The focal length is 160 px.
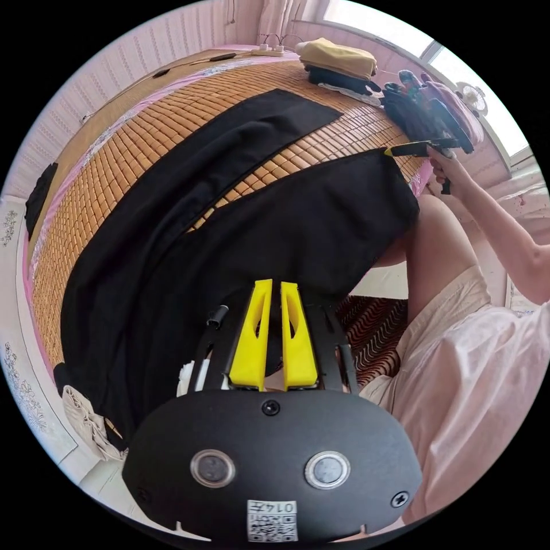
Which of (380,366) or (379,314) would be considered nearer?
(380,366)

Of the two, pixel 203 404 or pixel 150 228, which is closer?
pixel 203 404

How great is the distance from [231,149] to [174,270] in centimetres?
27.8

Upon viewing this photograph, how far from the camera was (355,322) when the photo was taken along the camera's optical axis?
491mm

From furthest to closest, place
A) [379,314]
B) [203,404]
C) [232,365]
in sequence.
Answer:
[379,314], [232,365], [203,404]

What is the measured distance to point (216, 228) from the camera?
0.852 ft

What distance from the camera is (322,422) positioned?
0.04 meters

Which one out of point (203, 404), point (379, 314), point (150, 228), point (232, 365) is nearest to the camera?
point (203, 404)

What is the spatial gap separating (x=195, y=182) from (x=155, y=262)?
177 mm

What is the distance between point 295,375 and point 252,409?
0.079 ft

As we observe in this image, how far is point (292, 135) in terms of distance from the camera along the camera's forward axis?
30.0 centimetres

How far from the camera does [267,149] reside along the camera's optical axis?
0.956ft

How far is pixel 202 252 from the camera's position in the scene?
0.25 metres

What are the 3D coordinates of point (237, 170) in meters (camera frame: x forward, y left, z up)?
(0.283, 0.077, 0.210)

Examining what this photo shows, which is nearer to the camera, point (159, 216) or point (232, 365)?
point (232, 365)

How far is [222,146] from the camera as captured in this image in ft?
0.90

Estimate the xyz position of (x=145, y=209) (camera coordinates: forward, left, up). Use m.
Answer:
(0.246, 0.258, 0.133)

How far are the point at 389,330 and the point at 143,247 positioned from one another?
59.7 centimetres

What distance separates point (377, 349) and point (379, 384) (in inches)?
3.90

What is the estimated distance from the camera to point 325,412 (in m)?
0.04

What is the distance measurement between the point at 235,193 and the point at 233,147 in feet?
0.40

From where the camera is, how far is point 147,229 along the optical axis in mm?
256

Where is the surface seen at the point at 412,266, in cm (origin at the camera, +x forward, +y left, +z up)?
(33.1, -36.0, 2.6)
